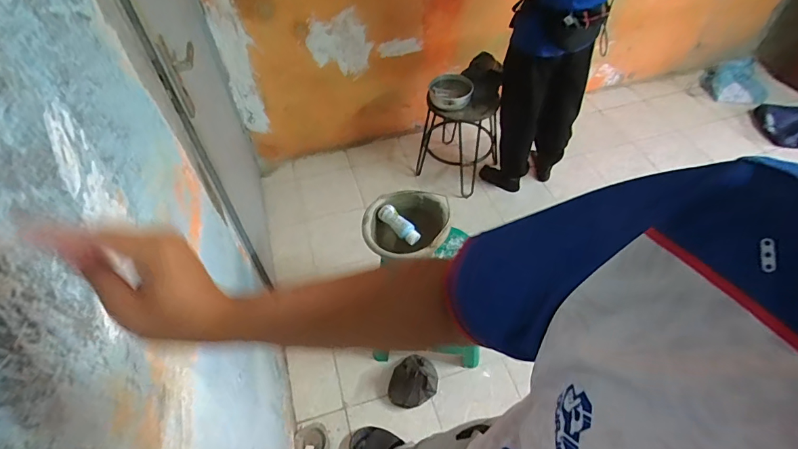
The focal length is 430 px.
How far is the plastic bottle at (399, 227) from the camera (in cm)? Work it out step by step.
Endpoints: (381, 207), (417, 241)
Real size ≈ 14.7 cm
Size in pixels = √((417 − 381)² + (241 − 207)²) = 50 px
Depth = focal length × real size / size in pixels = 430 × 14.7 / 50 = 126.4 cm
